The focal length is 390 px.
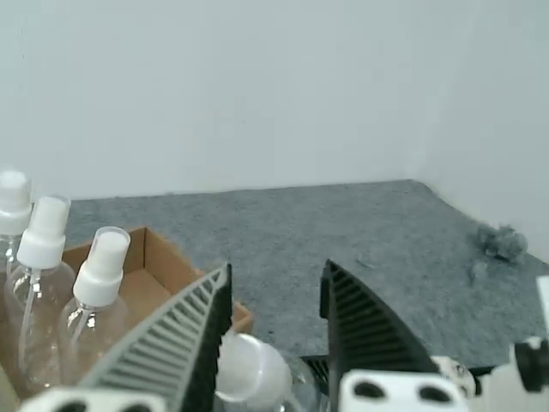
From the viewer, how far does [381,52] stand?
2.072 feet

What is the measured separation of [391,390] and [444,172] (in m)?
0.804

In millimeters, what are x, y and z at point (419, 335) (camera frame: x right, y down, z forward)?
(156, 135, 414)

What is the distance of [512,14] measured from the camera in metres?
0.657

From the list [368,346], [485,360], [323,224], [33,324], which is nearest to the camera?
[368,346]

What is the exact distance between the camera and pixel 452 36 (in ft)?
2.263

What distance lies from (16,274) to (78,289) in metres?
0.056

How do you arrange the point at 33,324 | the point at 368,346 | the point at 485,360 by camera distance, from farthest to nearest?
the point at 485,360, the point at 33,324, the point at 368,346

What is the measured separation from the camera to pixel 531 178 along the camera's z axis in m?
0.662

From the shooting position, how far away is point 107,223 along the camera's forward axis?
0.469 meters

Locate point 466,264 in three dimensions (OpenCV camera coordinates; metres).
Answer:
(0.284, 0.083, 0.574)

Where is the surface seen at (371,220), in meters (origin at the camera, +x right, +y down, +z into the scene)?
(0.161, 0.019, 0.637)

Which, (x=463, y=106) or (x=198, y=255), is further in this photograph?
(x=463, y=106)

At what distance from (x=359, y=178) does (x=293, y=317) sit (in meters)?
0.437

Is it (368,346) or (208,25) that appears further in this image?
(208,25)

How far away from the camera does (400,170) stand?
82.5cm

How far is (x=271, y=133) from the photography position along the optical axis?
1.984 feet

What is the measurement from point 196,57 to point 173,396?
1.560ft

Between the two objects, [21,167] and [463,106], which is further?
[463,106]

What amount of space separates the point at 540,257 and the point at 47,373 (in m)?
0.712

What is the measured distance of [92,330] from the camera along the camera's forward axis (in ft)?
0.745

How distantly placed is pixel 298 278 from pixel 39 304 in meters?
0.275

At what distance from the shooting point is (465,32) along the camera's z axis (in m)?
0.699
